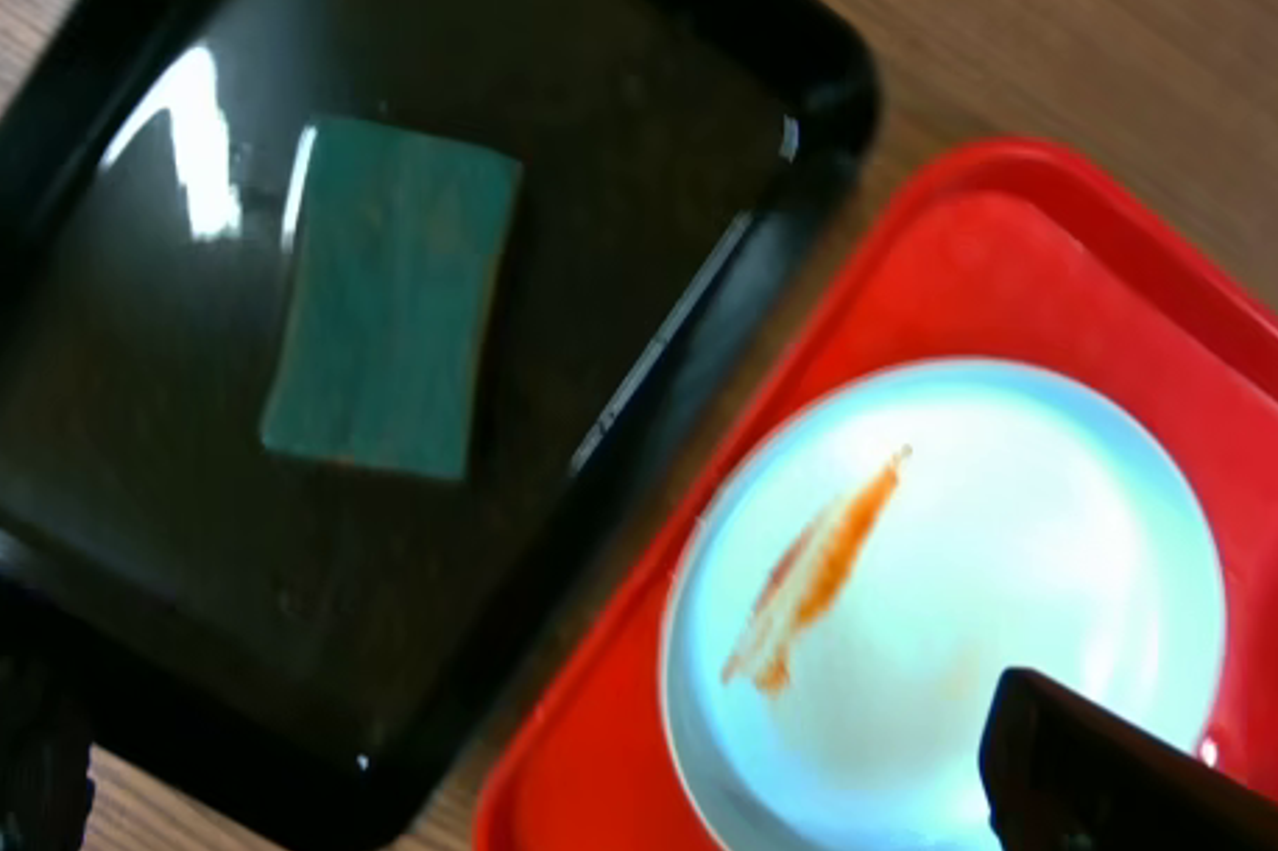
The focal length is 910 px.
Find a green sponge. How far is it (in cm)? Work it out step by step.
Pixel: (400, 207)
Edge pixels: (353, 463), (414, 134)
Apparent size = √((414 − 353)² + (463 − 134)²) = 335 px
Physical size ≈ 8.9 cm
Distance from the camera = focal length × physical size / apparent size = 910 × 8.9 / 335 = 24.2 cm
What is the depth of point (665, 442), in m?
0.268
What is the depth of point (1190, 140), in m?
0.289
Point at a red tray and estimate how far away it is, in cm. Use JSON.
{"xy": [1019, 263], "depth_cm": 28.6}
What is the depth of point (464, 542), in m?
0.280
